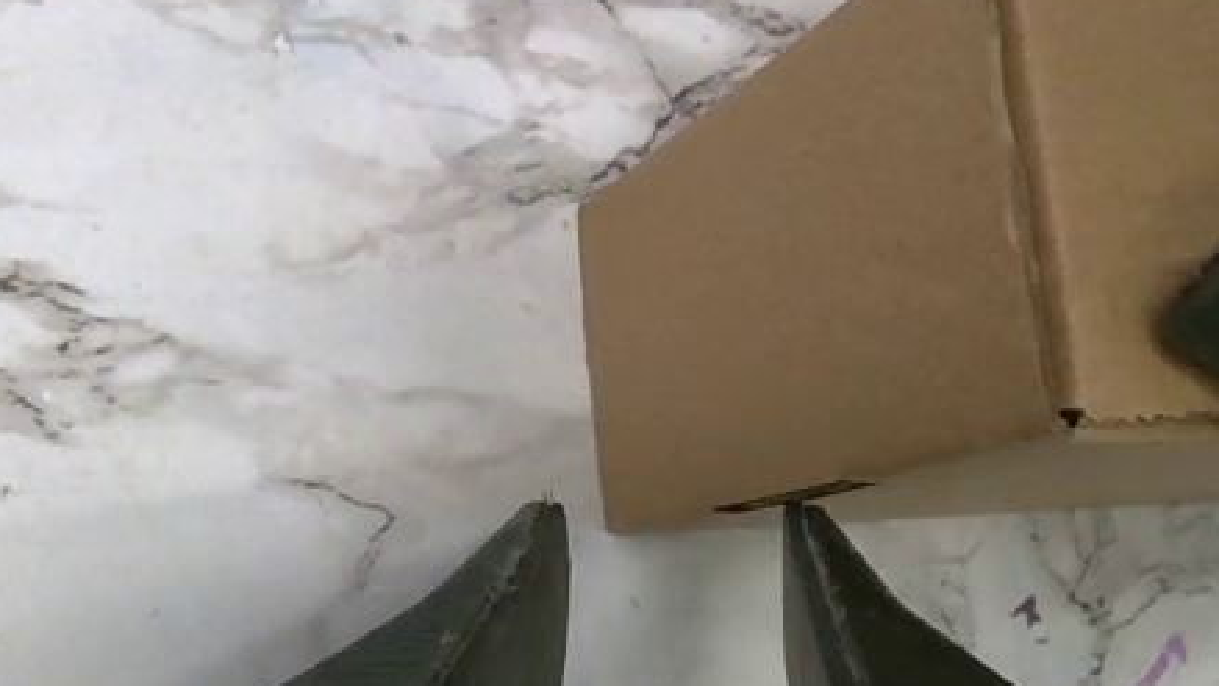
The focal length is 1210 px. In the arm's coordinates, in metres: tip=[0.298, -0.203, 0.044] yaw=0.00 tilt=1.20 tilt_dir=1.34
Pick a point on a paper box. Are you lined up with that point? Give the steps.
Paper box: pixel (878, 226)
Going straight down, the gripper lands at: (570, 557)
Error right in the image ≈ 0.003 m
Error up in the image ≈ 0.027 m
Image right, in the arm's axes = (cos(yaw), sin(yaw)) = (cos(0.00), sin(0.00)) = (1.000, 0.000)
Image up, in the arm's axes = (-sin(yaw), cos(yaw)) = (0.000, 1.000)
Move = error right · image right + error up · image up = 0.003 · (1.000, 0.000) + 0.027 · (0.000, 1.000) = (0.003, 0.027) m
New position = tip + move = (0.298, -0.203) + (0.003, 0.027) = (0.301, -0.176) m
Distance to move = √(0.003² + 0.027²) = 0.027 m
Lined up (within 0.02 m)? 0.027 ≥ 0.02, so no
